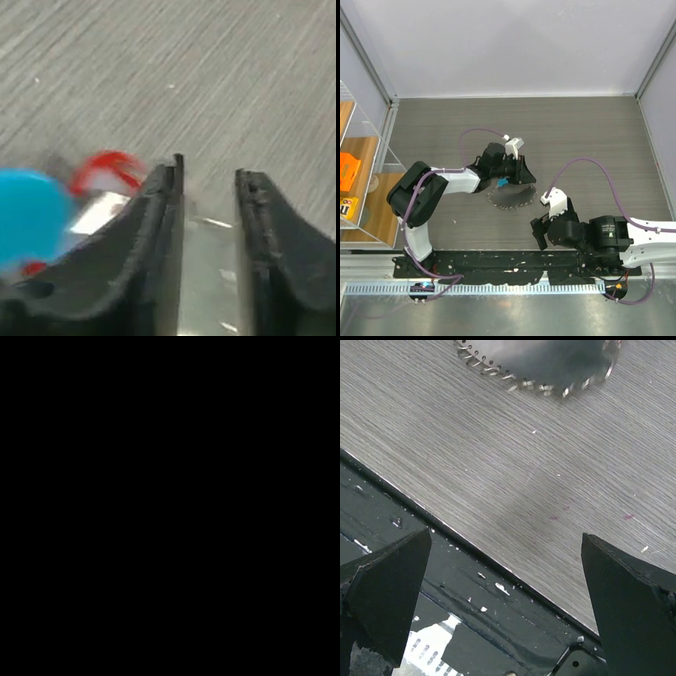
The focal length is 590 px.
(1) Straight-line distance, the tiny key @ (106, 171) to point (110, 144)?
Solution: 1 cm.
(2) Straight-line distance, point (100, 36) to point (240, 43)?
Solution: 7 cm.
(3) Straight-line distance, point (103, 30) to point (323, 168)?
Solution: 13 cm.
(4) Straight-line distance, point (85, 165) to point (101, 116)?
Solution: 2 cm.
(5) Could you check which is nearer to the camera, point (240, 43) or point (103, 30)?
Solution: Point (103, 30).
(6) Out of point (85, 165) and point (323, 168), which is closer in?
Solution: Point (85, 165).
